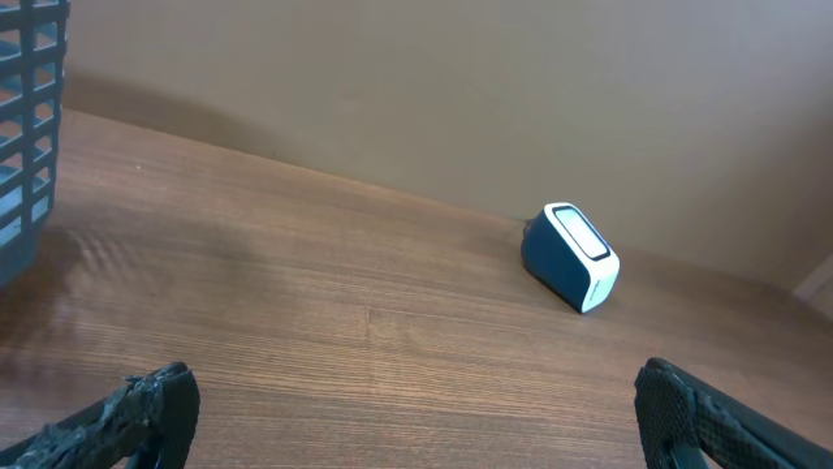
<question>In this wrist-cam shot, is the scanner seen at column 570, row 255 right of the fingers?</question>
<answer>yes</answer>
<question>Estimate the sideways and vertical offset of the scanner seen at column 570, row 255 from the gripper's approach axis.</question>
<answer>7.1 in to the right / 6.6 in down</answer>
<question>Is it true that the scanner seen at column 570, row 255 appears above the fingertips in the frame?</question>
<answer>yes</answer>
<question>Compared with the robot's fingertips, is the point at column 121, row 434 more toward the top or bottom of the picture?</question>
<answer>bottom</answer>
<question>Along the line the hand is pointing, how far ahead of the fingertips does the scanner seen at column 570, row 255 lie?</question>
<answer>14.4 in</answer>
